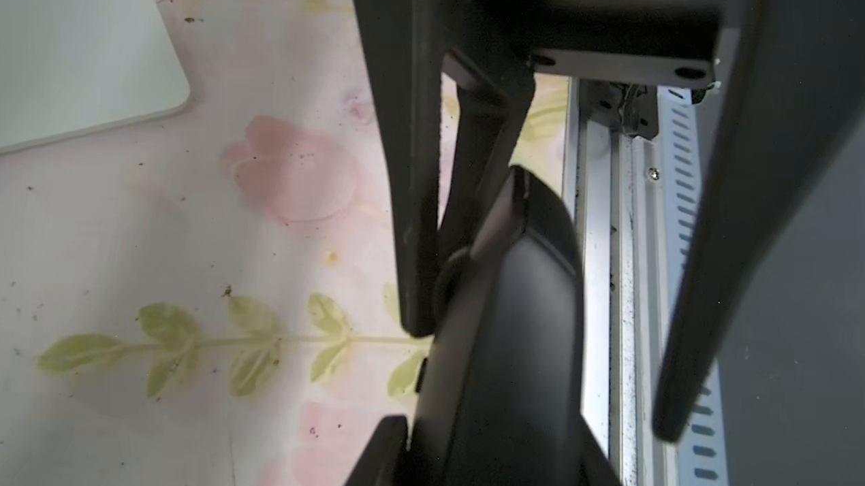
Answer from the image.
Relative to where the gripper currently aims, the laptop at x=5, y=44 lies 21 cm left and 5 cm up.
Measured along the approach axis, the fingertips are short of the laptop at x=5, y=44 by 15 cm.
